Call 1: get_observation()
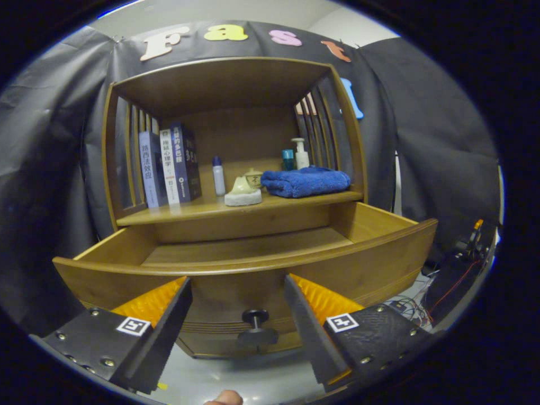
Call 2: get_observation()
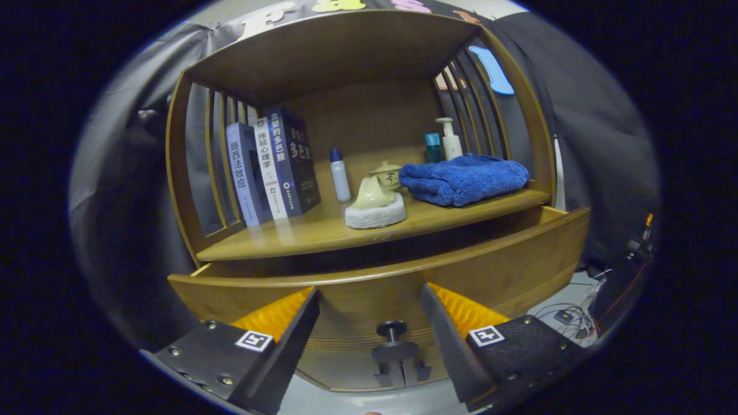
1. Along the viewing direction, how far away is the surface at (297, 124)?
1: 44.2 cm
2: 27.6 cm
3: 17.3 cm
1: 44.2 cm
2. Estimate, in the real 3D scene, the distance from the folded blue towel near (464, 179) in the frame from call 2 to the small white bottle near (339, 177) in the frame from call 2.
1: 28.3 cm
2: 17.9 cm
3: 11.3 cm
1: 28.3 cm
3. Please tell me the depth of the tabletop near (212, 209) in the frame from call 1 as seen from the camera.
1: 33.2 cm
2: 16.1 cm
1: 33.2 cm
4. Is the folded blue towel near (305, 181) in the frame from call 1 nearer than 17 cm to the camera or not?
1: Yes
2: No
2: No
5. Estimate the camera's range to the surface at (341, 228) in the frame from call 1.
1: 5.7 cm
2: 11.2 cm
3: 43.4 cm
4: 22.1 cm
3: 43.4 cm
